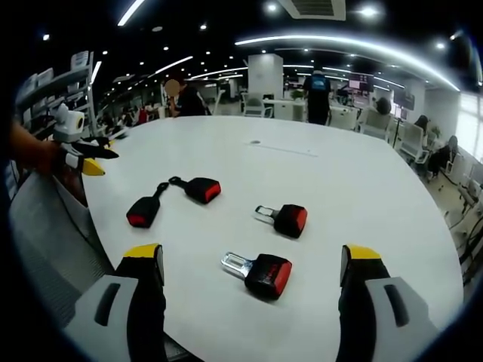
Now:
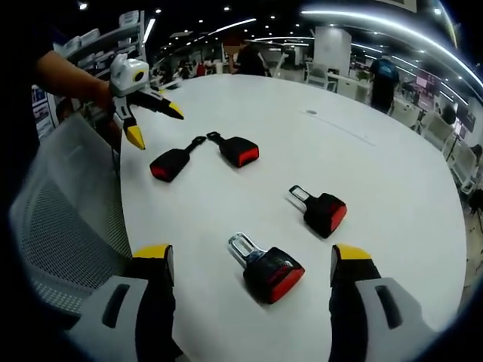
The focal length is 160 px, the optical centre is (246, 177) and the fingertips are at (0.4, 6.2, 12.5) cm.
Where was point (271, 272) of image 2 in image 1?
[266, 273]
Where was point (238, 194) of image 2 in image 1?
[214, 224]
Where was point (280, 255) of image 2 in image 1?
[268, 258]
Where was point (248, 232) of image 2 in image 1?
[234, 250]
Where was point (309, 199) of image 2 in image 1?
[274, 213]
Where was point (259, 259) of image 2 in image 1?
[252, 266]
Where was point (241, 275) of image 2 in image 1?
[243, 284]
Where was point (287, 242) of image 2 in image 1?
[267, 249]
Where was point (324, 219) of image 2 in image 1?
[290, 223]
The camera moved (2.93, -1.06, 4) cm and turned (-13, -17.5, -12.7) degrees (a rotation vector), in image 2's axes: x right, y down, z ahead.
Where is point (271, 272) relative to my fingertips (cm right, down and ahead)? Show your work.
Same point in image 1: (266, 273)
Lens distortion: large, but it mostly cancels out here
With the camera's turn undone = (266, 273) rotated by (13, 17.5, 12.7) degrees = (296, 240)
Disparity in y = 240 − 272 = -32 px
Pixels from centre = 240 − 177 = 63 px
Depth = (focal length × move down − pixels from centre × move ahead) ÷ disparity = (160 × (-1.06) − 63 × 4) ÷ (-32) = (-169.6 − 252) ÷ (-32) = -421.6 ÷ (-32) = 13.2 cm
Right of the camera ≈ 2.4 cm
Down from the camera ≈ 9.1 cm
Offset = (right, down, depth) − fingertips = (2.4, 9.1, 13.2) − (0.4, 6.2, 12.5) = (2.0, 2.9, 0.7) cm
Would the fingertips close on that exact spot? no
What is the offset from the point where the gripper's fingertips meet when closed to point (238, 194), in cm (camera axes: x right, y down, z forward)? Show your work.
Same point in image 1: (214, 224)
Lens distortion: too large to triangulate
Estimated depth ≈ 23.9 cm
Right of the camera = (x − centre x) × depth ÷ focal length = (238 − 246) × 23.9 ÷ 160 = -1.2 cm
Down from the camera = (y − centre y) × depth ÷ focal length = (194 − 177) × 23.9 ÷ 160 = 2.5 cm
Offset = (right, down, depth) − fingertips = (-1.2, 2.5, 23.9) − (0.4, 6.2, 12.5) = (-1.6, -3.7, 11.4) cm
Would the fingertips close on that exact spot? no
